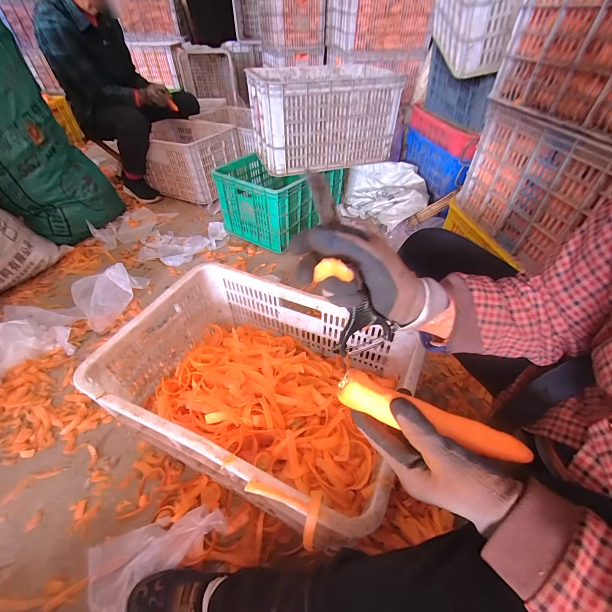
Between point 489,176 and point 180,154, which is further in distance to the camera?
point 180,154

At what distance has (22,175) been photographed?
39.99 inches

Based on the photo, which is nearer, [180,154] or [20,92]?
[20,92]

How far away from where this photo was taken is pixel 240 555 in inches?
20.66

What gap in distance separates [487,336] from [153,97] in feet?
5.523

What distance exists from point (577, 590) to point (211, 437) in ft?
1.498

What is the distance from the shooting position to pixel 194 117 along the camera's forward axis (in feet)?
5.148

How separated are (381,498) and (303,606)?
0.163 meters

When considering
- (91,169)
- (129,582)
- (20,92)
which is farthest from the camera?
(91,169)

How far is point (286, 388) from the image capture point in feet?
1.833

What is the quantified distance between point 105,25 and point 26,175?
2.974 feet

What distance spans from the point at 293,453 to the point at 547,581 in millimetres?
345

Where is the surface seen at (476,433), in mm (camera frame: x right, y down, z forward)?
(168, 126, 287)

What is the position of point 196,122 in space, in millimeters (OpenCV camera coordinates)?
(-591, -990, 1573)

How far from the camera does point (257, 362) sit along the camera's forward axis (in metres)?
0.601

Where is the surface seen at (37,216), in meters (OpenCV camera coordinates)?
(-1.016, -0.339, 1.103)

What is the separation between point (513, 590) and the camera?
21.2 cm

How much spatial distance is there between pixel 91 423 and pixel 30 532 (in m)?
0.206

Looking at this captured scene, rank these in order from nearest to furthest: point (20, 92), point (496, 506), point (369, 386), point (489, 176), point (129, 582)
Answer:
point (496, 506)
point (369, 386)
point (129, 582)
point (489, 176)
point (20, 92)

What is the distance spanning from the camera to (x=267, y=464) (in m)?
0.498

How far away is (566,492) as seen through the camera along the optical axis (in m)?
0.266

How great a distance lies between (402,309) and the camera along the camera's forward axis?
0.999 feet

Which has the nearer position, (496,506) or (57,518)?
(496,506)
